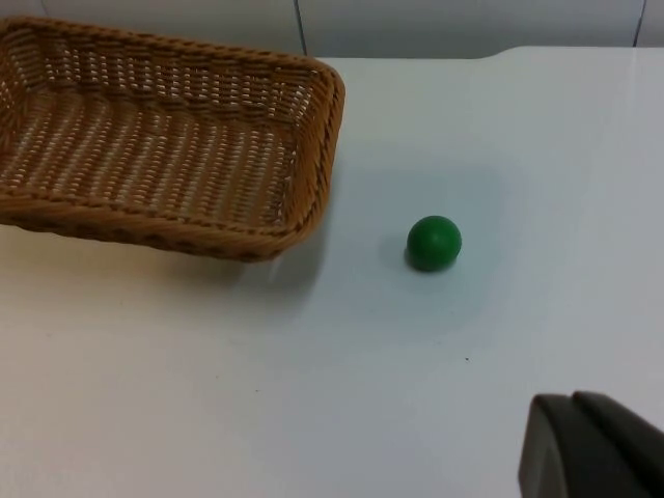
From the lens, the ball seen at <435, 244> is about 0.50 metres away.
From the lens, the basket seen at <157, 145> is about 0.60 metres away.
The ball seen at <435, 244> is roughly 0.04 metres across.
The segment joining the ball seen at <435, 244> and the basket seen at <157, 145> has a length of 0.28 metres.
